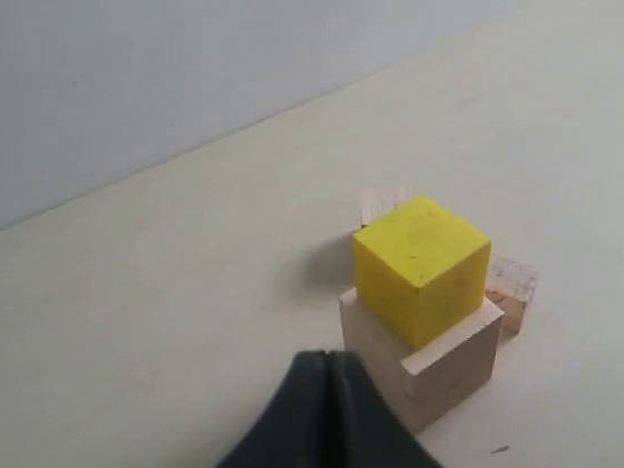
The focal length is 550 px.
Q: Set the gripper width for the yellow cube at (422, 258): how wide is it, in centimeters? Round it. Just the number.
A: 9
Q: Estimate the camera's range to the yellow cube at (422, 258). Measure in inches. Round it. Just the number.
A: 13
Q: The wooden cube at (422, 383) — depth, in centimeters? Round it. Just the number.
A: 35
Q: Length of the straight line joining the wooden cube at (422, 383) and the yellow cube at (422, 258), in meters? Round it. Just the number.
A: 0.08
